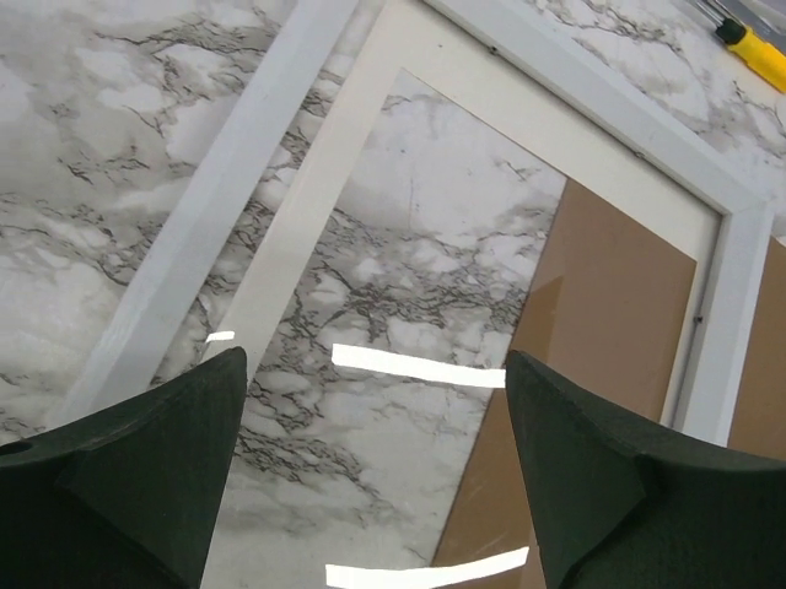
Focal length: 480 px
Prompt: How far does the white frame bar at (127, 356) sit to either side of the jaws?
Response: 114 mm left.

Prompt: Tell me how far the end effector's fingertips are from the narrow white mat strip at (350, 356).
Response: Approximately 104 mm.

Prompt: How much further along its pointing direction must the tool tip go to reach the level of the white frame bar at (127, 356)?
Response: Approximately 37 mm.

